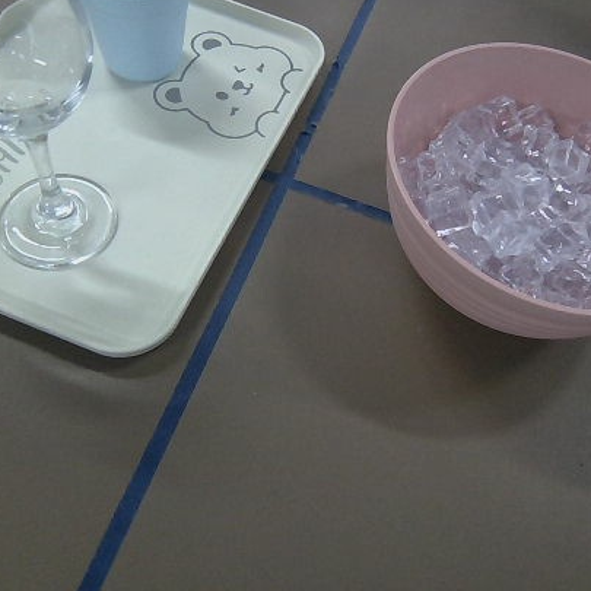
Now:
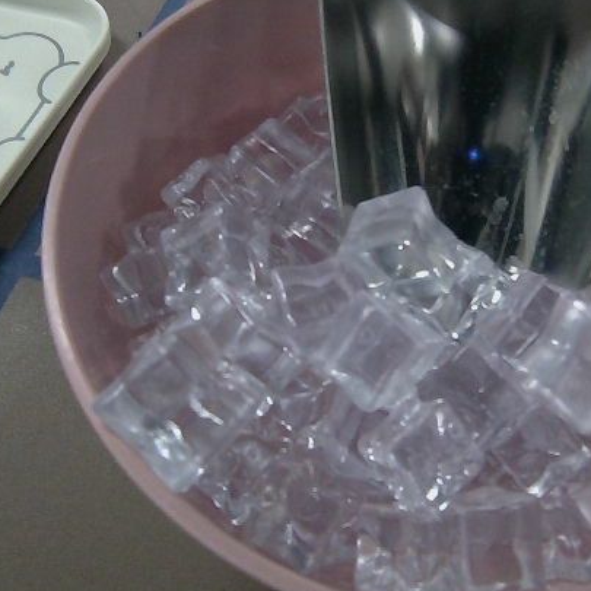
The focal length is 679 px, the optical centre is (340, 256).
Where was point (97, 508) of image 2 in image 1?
[346, 304]
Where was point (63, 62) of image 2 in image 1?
[292, 68]
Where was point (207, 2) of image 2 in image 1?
[436, 62]
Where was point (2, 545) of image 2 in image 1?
[302, 314]
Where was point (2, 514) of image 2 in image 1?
[300, 301]
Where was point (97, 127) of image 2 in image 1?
[395, 117]
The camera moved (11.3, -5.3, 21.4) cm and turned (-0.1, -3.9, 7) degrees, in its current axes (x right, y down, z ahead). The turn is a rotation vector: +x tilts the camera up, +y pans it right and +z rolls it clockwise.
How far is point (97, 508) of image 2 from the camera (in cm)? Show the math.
Match in image 1: (346, 304)
Lens distortion: small
Without the rotation = (346, 304) rotated by (0.1, 3.9, -7) degrees = (398, 299)
Disparity in x = 398 - 97 = 301 px
Pixels from centre = 398 - 340 = 58 px
Depth = (focal length * move right - pixels from centre * move ahead) / disparity = (679 * 11.3 - 58 * 21.4) / 301 = (7672.7 - 1241.2) / 301 = 6431.5 / 301 = 21.4 cm
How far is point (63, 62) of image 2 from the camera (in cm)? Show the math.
Match in image 1: (292, 68)
Lens distortion: small
Without the rotation = (292, 68) rotated by (0.1, 3.9, -7) degrees = (316, 72)
Disparity in x = 316 - 63 = 253 px
Pixels from centre = 316 - 340 = -24 px
Depth = (focal length * move right - pixels from centre * move ahead) / disparity = (679 * 11.3 - (-24) * 21.4) / 253 = (7672.7 - (-513.6)) / 253 = 8186.3 / 253 = 32.4 cm
